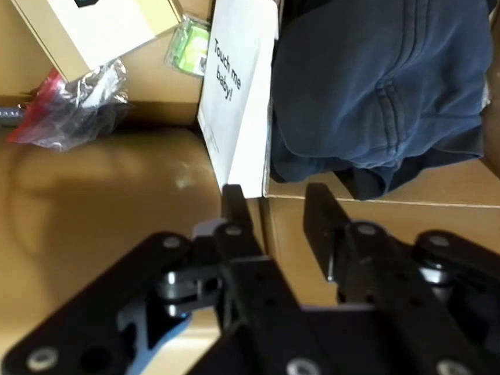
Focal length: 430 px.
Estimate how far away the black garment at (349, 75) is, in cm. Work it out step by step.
Real size ≈ 24.9 cm
Opposite edges: (272, 68), (486, 88)
Size in the image = √((486 - 272)² + (88 - 68)²) = 215 px
Depth = focal length × real size / size in the image = 430 × 24.9 / 215 = 49.8 cm
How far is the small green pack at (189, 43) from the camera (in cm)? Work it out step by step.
Real size ≈ 9.5 cm
Opposite edges: (183, 72), (195, 18)
Size in the image = √((195 - 183)² + (72 - 18)²) = 55 px
Depth = focal length × real size / size in the image = 430 × 9.5 / 55 = 74.3 cm
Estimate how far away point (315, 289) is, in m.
0.559
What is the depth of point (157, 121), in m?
0.832
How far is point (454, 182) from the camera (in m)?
0.672
